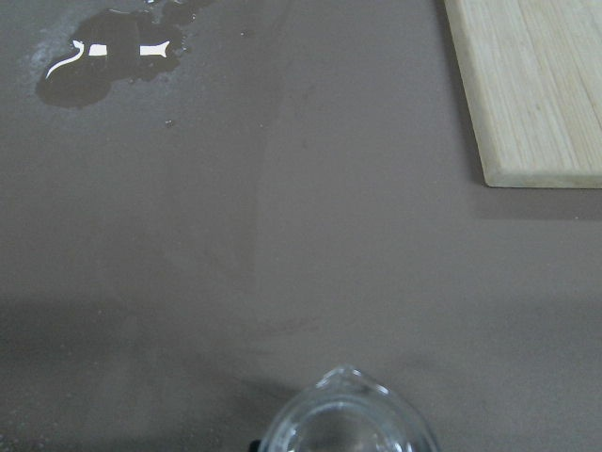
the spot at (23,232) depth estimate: 0.223 meters
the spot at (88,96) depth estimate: 0.264 meters
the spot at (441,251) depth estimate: 0.223 meters
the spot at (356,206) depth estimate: 0.234 meters
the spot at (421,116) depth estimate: 0.263 meters
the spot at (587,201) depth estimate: 0.238 meters
